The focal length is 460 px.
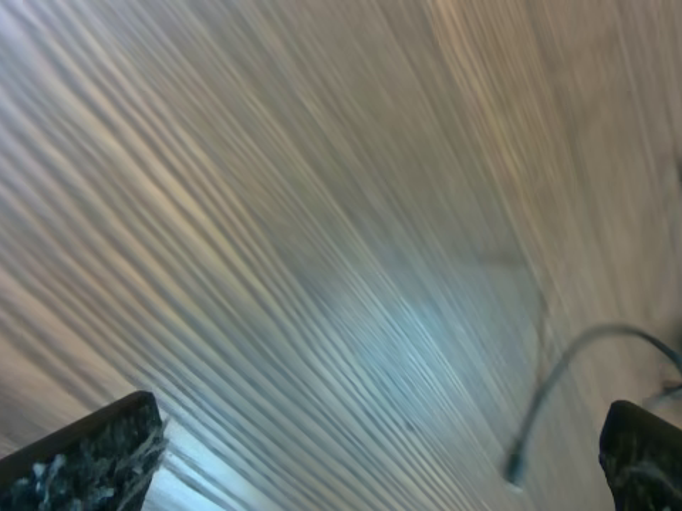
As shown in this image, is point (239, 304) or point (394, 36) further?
point (239, 304)

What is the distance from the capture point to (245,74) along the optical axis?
0.637 ft

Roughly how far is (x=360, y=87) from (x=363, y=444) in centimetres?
21.9

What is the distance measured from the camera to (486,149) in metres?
0.243

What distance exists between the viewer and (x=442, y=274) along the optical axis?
0.266 meters

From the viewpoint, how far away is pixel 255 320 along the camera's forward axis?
0.787 ft

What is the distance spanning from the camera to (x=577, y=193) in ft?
0.900

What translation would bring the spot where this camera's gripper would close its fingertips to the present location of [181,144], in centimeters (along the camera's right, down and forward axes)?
(-7.4, -8.0, 10.3)

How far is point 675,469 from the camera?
0.067 metres

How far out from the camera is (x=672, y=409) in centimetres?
41.8

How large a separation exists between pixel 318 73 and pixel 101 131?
9.0cm

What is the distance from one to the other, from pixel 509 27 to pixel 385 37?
0.067m

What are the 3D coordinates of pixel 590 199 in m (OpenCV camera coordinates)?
(0.160, -0.036, 0.279)

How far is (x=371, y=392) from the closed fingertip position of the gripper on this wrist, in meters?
0.196

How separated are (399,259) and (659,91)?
19.5 cm

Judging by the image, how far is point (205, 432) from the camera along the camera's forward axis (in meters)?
0.257

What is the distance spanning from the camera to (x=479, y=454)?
1.129 feet

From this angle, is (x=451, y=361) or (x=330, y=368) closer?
(x=330, y=368)

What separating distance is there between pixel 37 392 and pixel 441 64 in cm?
24.0

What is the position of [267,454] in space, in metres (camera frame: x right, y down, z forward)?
(-0.042, 0.118, 0.277)

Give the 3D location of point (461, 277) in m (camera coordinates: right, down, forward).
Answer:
(0.072, 0.013, 0.271)

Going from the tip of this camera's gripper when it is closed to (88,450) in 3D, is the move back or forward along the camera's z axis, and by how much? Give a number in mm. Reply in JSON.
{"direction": "back", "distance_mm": 18}

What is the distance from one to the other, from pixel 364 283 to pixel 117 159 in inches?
5.09

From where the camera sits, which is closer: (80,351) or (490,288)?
(80,351)

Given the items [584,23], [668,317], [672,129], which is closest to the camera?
[584,23]

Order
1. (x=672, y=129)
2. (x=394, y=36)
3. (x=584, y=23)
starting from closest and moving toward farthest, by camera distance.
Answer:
(x=394, y=36), (x=584, y=23), (x=672, y=129)

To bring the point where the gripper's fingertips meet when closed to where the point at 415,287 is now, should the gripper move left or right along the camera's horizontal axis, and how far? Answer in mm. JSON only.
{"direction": "right", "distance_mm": 35}
